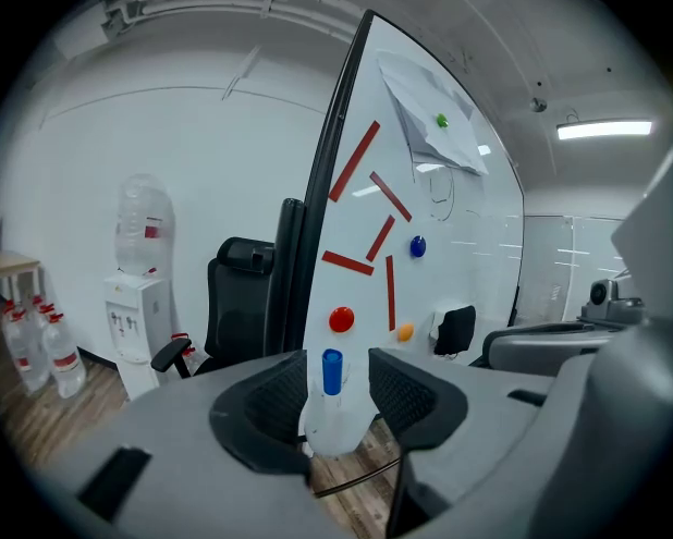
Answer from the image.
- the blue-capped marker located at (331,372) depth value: 12.5cm
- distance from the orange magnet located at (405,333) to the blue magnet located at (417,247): 12.4cm
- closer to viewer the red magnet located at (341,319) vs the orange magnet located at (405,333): The red magnet
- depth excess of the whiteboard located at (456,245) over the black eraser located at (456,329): 3.6cm
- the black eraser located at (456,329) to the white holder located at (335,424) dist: 25.0cm
